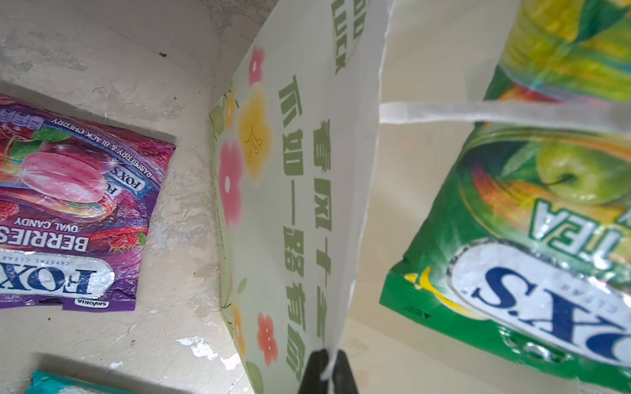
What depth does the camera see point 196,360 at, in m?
0.288 m.
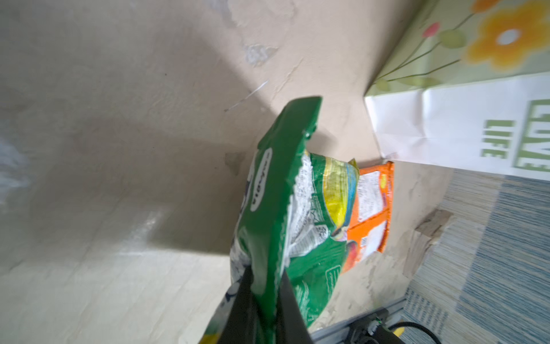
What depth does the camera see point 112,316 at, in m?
0.115 m.
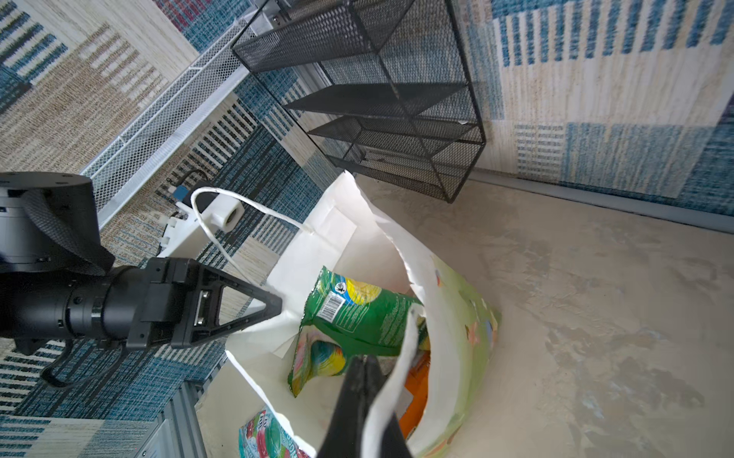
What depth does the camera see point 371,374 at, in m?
0.081 m.
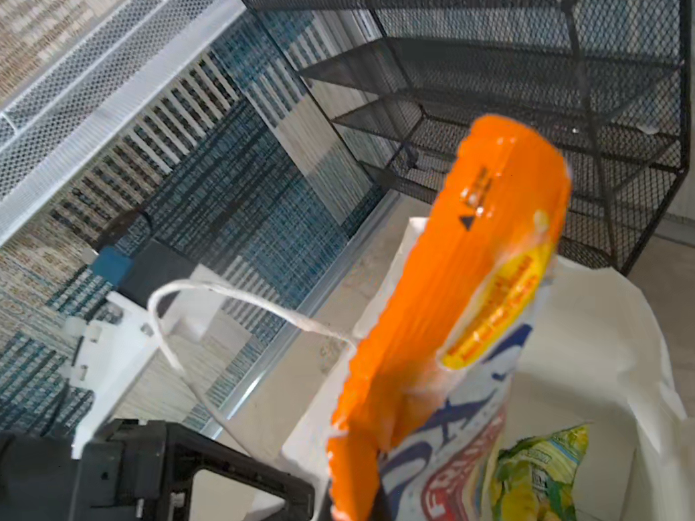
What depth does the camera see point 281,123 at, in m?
0.609 m.
